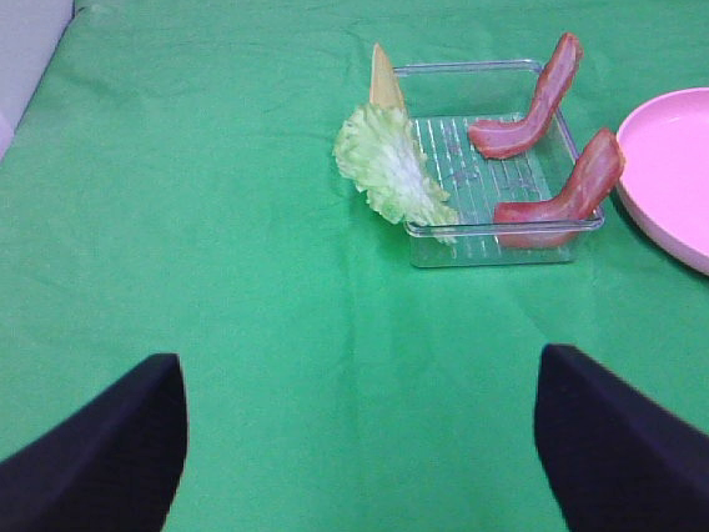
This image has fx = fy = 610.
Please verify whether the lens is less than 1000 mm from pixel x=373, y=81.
yes
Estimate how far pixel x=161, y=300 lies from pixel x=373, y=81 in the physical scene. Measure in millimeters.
228 mm
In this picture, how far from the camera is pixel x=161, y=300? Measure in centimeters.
43.5 cm
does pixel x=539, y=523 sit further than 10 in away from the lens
yes
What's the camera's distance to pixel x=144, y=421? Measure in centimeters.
10.1 cm
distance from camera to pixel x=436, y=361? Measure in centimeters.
40.3 cm
